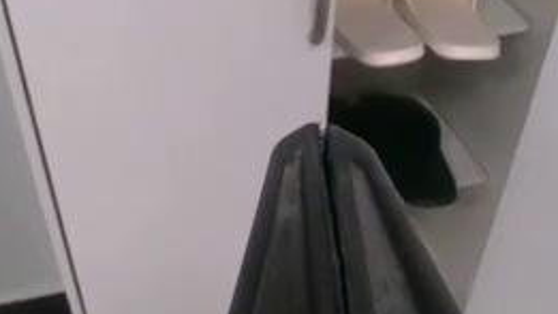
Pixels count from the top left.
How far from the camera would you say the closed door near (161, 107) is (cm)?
It's about 54 cm away.

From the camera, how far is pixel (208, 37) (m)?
Roughly 0.52 m from the viewpoint.

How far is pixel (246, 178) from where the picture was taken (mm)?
It's roughly 615 mm from the lens.

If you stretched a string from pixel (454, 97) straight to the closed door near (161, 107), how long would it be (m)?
0.43 m

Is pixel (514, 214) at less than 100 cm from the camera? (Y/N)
Y

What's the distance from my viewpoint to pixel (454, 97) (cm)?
Roughly 85 cm from the viewpoint.

